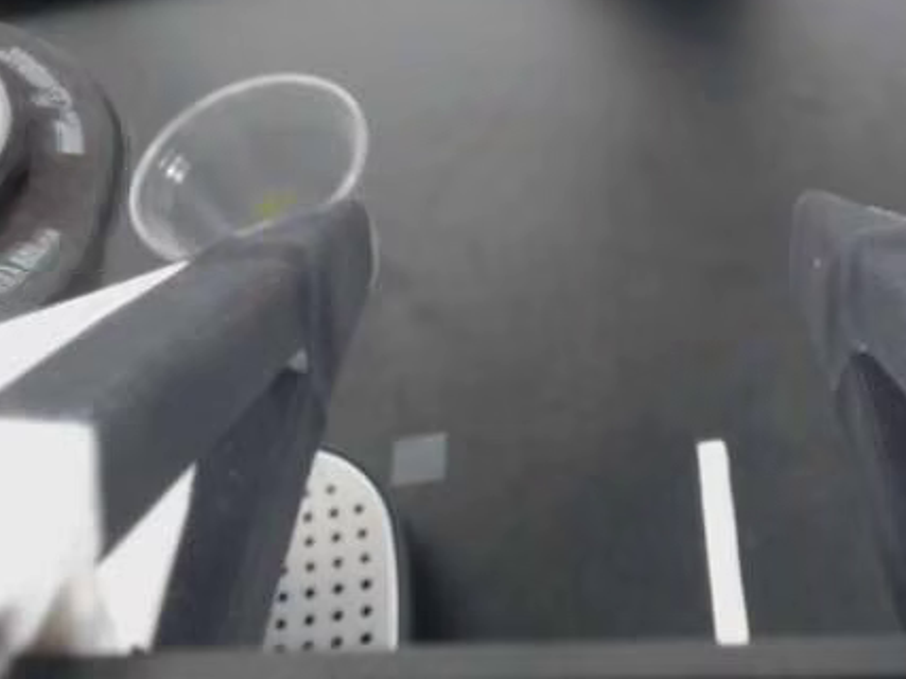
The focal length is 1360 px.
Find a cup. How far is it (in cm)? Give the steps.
Pixel: (255, 160)
Opposite edges: (131, 195), (364, 116)
Span in the image = sqrt((364 - 131)^2 + (195 - 116)^2) = 246 px
Real span: about 9.3 cm
Depth = focal length * real span / span in the image = 1360 * 9.3 / 246 = 51.4 cm
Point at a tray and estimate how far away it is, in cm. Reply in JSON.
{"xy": [342, 584], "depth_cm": 43.2}
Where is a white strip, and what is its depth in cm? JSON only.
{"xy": [718, 540], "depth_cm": 45.1}
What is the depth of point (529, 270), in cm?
53.6
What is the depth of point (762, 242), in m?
0.522
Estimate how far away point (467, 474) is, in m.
0.485
